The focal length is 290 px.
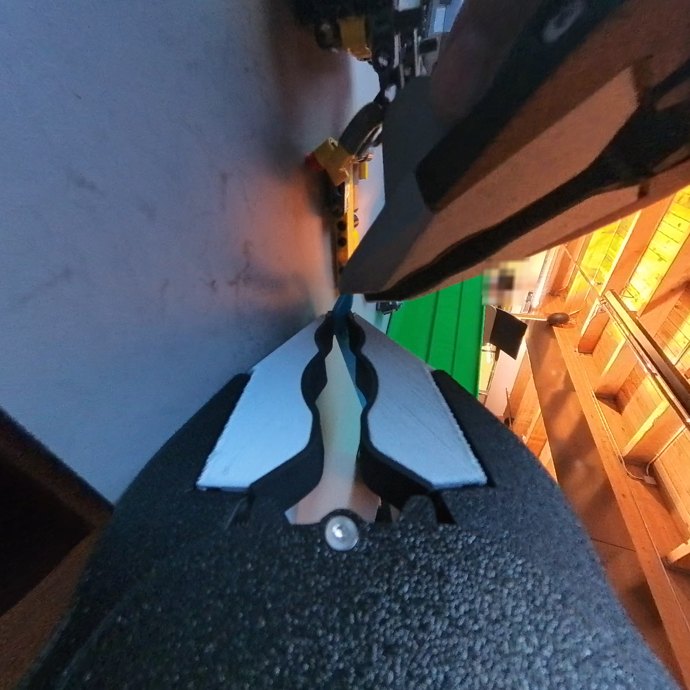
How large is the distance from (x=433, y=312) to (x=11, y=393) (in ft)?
1.099

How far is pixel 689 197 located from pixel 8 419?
5880mm

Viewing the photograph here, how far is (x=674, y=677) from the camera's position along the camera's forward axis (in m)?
2.435

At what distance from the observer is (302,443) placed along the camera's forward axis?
7.2 cm

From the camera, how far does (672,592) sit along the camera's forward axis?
106.87 inches

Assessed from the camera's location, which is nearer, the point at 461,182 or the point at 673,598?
the point at 461,182

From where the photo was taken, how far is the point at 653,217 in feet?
13.341

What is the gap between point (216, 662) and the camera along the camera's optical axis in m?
0.038

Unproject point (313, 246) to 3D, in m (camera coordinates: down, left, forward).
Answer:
(-0.046, 0.015, 0.137)

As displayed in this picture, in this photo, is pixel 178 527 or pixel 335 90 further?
pixel 335 90

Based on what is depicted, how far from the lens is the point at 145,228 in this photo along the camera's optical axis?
62 mm

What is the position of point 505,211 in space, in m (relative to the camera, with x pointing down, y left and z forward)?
(-0.038, -0.046, 0.084)

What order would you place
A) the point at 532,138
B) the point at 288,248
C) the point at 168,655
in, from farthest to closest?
the point at 288,248 > the point at 532,138 > the point at 168,655

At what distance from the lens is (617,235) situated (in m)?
4.759

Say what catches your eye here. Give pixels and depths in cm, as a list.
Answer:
- yellow beam [344,231]: 15.7 cm

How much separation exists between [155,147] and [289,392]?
0.216 ft

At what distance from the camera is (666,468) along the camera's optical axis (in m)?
3.492

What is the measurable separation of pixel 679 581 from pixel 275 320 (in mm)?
4726
